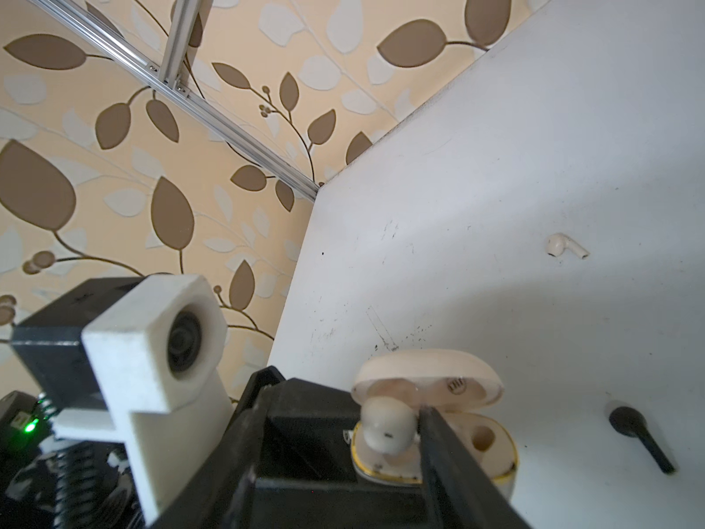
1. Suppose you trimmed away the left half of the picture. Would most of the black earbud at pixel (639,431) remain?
yes
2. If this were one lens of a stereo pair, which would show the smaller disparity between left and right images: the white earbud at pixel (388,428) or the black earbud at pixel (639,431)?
the black earbud
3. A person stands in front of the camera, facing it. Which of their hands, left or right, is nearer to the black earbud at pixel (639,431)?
left
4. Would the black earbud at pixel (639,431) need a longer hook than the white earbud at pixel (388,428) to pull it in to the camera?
yes
